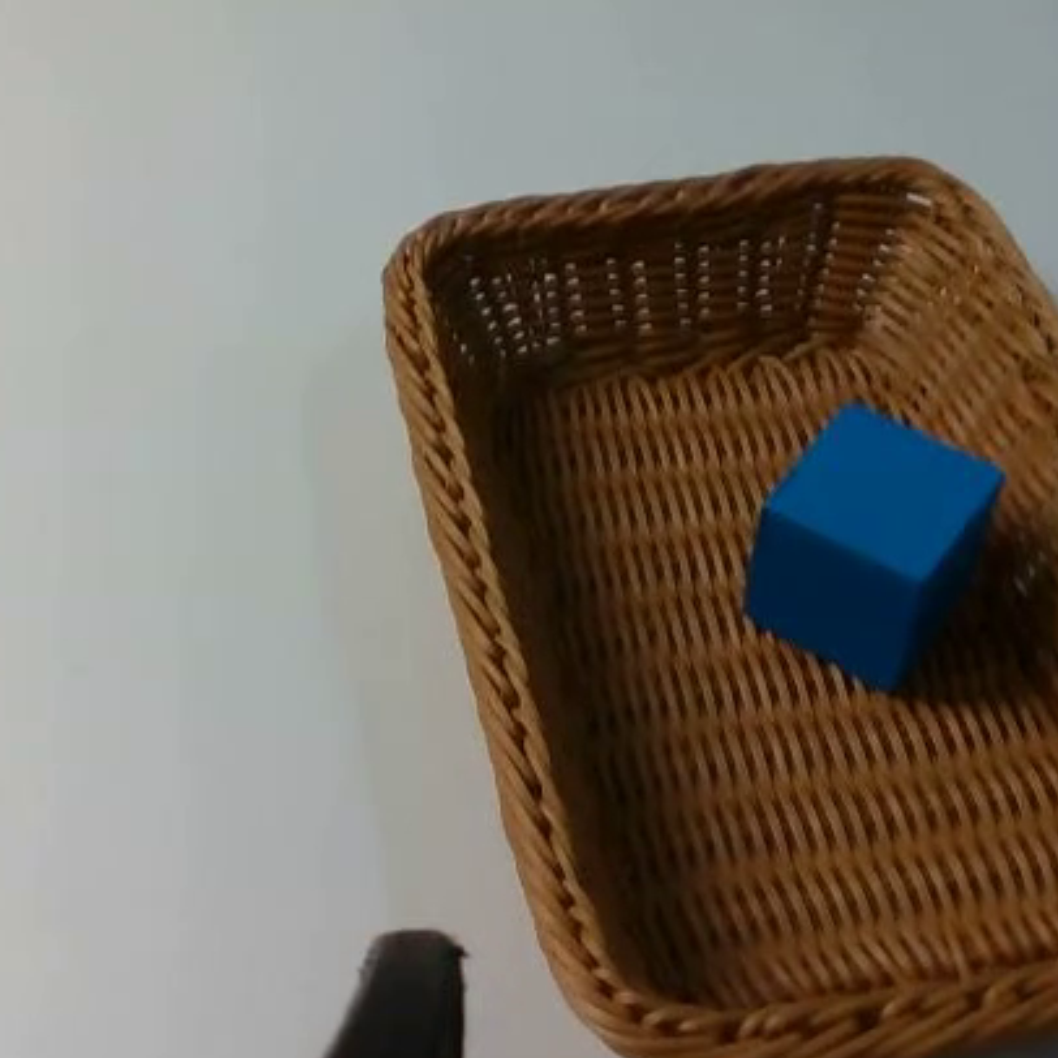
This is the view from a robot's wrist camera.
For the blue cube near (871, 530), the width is 2.4 in.
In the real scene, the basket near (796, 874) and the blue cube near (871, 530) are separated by 3.8 in, point to point.
